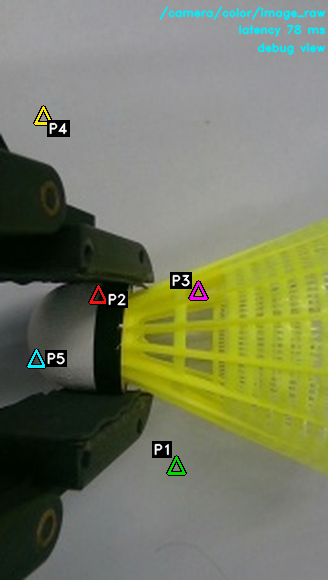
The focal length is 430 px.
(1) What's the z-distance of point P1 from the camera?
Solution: about 12.3 cm
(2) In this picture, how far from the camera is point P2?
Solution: about 8.5 cm
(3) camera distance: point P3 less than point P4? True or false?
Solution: true
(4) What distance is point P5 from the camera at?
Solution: about 8.8 cm
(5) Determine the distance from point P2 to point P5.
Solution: about 2.0 cm
